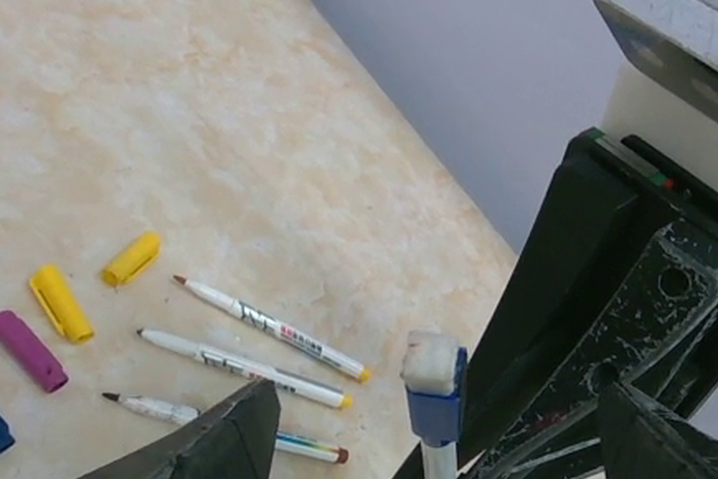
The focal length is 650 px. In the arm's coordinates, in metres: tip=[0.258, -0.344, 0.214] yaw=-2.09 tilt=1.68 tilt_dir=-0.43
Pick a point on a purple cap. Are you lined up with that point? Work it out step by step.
Purple cap: pixel (7, 326)
Going straight down, the gripper lands at: (440, 397)
Error right in the picture ≈ -0.106 m
Error up in the picture ≈ 0.109 m
Picture right, in the arm's axes = (cos(yaw), sin(yaw)) = (cos(-2.09), sin(-2.09)) = (-0.496, -0.868)
Picture up, in the arm's axes = (-sin(yaw), cos(yaw)) = (0.868, -0.496)
Move = error right × picture right + error up × picture up = -0.106 × (-0.496, -0.868) + 0.109 × (0.868, -0.496) = (0.147, 0.038) m
Target = tip + move = (0.258, -0.344) + (0.147, 0.038) = (0.405, -0.306) m
Distance to move = √(0.147² + 0.038²) = 0.152 m
Lined up (within 0.02 m)? 0.152 ≥ 0.02, so no
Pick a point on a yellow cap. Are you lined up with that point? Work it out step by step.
Yellow cap: pixel (48, 284)
Going straight down, the gripper lands at: (440, 397)
Error right in the picture ≈ -0.102 m
Error up in the picture ≈ 0.140 m
Picture right, in the arm's axes = (cos(yaw), sin(yaw)) = (cos(-2.09), sin(-2.09)) = (-0.496, -0.868)
Picture up, in the arm's axes = (-sin(yaw), cos(yaw)) = (0.868, -0.496)
Move = error right × picture right + error up × picture up = -0.102 × (-0.496, -0.868) + 0.140 × (0.868, -0.496) = (0.172, 0.019) m
Target = tip + move = (0.258, -0.344) + (0.172, 0.019) = (0.430, -0.325) m
Distance to move = √(0.172² + 0.019²) = 0.173 m
Lined up (within 0.02 m)? 0.173 ≥ 0.02, so no
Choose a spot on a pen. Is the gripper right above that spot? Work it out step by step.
Pen: pixel (316, 450)
Going straight down, the gripper lands at: (440, 397)
Error right in the picture ≈ 0.055 m (as if seen from straight overhead; perspective puts the point's pixel left of the landing spot)
Error up in the picture ≈ 0.119 m (as if seen from straight overhead; perspective puts the point's pixel below the landing spot)
Picture right, in the arm's axes = (cos(yaw), sin(yaw)) = (cos(-2.09), sin(-2.09)) = (-0.496, -0.868)
Picture up, in the arm's axes = (-sin(yaw), cos(yaw)) = (0.868, -0.496)
Move = error right × picture right + error up × picture up = 0.055 × (-0.496, -0.868) + 0.119 × (0.868, -0.496) = (0.076, -0.107) m
Target = tip + move = (0.258, -0.344) + (0.076, -0.107) = (0.334, -0.451) m
Distance to move = √(0.076² + (-0.107)²) = 0.131 m
Lined up (within 0.02 m)? 0.131 ≥ 0.02, so no
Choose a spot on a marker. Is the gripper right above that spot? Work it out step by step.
Marker: pixel (226, 304)
Going straight down, the gripper lands at: (440, 397)
Error right in the picture ≈ -0.019 m
Error up in the picture ≈ 0.188 m
Picture right, in the arm's axes = (cos(yaw), sin(yaw)) = (cos(-2.09), sin(-2.09)) = (-0.496, -0.868)
Picture up, in the arm's axes = (-sin(yaw), cos(yaw)) = (0.868, -0.496)
Move = error right × picture right + error up × picture up = -0.019 × (-0.496, -0.868) + 0.188 × (0.868, -0.496) = (0.173, -0.077) m
Target = tip + move = (0.258, -0.344) + (0.173, -0.077) = (0.431, -0.421) m
Distance to move = √(0.173² + (-0.077)²) = 0.189 m
Lined up (within 0.02 m)? 0.189 ≥ 0.02, so no
